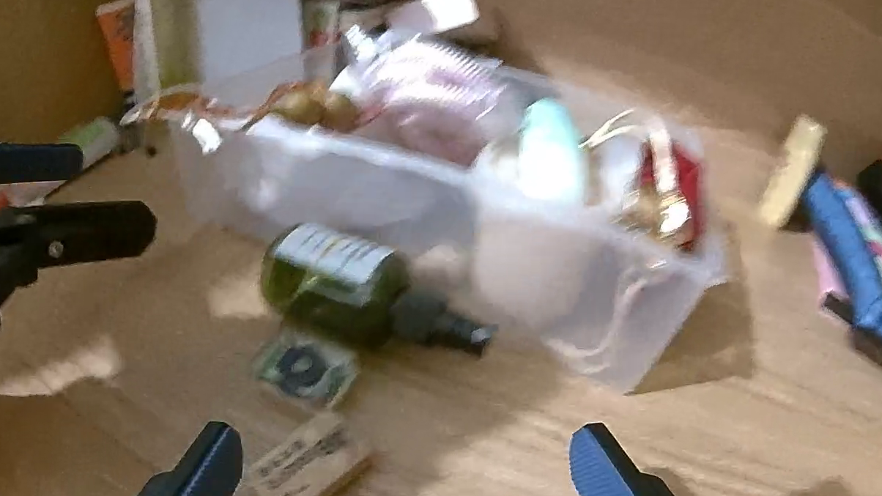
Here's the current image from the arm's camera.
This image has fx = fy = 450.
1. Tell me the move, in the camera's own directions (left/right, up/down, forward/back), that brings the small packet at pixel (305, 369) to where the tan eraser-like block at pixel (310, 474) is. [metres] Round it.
right by 0.01 m; down by 0.03 m; back by 0.03 m
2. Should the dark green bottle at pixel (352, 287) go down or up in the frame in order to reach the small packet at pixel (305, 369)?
down
